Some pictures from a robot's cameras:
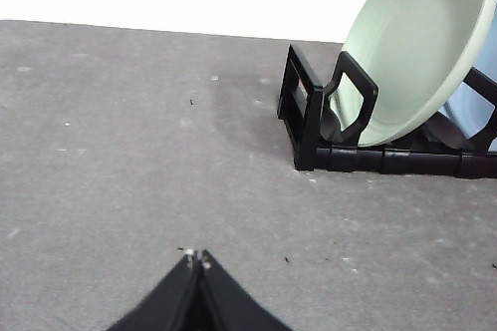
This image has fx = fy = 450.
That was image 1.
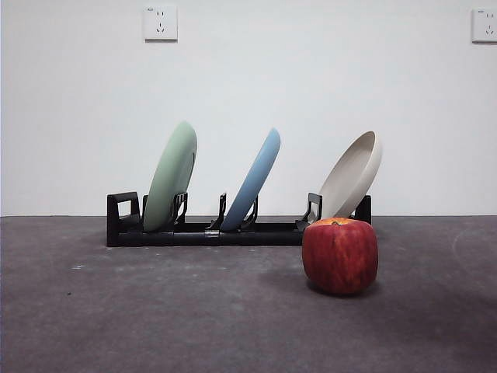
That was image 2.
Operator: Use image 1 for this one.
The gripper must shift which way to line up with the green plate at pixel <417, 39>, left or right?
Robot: Right
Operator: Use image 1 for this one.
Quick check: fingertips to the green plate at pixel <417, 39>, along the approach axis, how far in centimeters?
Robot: About 32.1 centimetres
